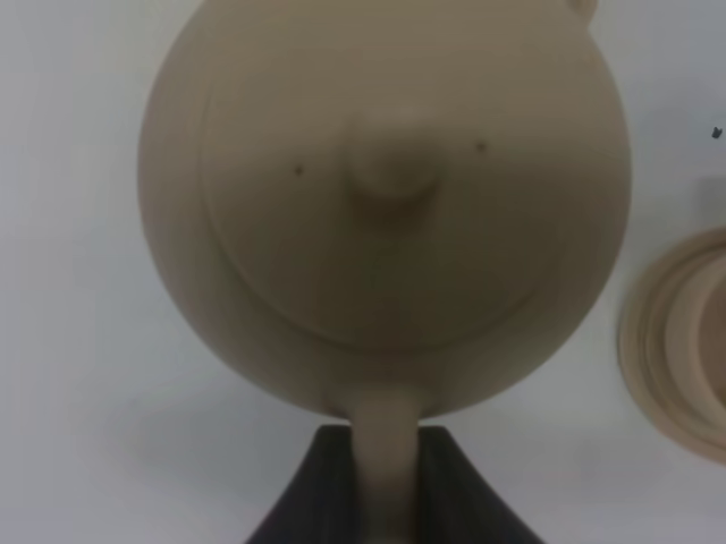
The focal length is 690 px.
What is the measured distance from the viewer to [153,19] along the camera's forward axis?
25.1 centimetres

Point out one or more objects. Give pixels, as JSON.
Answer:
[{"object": "loop handle", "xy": [386, 425]}, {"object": "domed lid", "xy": [285, 261]}]

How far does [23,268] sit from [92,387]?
5.3cm

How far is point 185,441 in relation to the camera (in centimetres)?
25.2

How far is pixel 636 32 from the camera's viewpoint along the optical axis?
0.223 m

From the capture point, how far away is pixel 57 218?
0.260 meters

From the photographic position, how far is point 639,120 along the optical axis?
22.4 cm

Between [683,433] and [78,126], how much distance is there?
233mm

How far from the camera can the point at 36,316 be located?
263 mm

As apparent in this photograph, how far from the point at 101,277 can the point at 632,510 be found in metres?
0.199

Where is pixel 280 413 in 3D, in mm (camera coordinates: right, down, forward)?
(-29, 50, 241)

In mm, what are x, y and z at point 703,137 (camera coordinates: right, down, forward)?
(106, -41, 217)

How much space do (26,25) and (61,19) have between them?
0.050 feet

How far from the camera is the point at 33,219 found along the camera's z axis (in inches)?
10.32

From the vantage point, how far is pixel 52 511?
0.844ft
